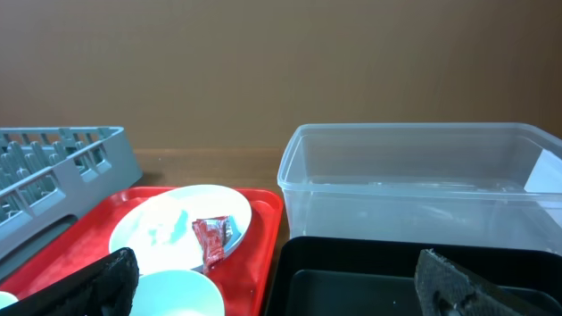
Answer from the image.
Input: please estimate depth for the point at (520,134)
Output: 15.1 in
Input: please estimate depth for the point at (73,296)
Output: 2.6 in
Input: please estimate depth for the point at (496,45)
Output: 19.6 in
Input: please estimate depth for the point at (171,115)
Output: 25.6 in
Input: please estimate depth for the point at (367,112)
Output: 23.0 in
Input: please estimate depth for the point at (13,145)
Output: 21.2 in
